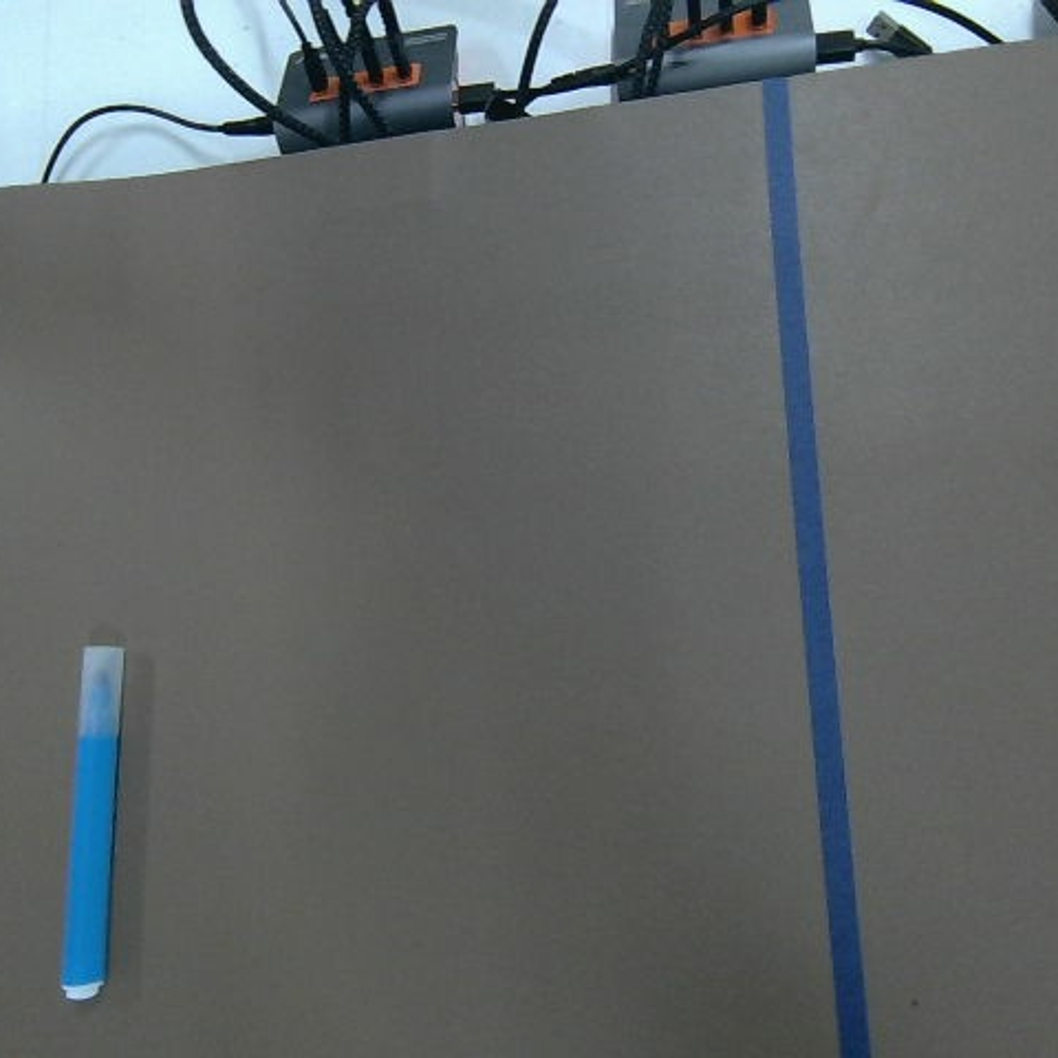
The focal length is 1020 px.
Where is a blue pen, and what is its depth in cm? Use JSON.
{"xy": [102, 677], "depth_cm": 40.3}
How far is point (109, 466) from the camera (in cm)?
42.8
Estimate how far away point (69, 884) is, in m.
0.39
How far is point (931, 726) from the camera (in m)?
0.36
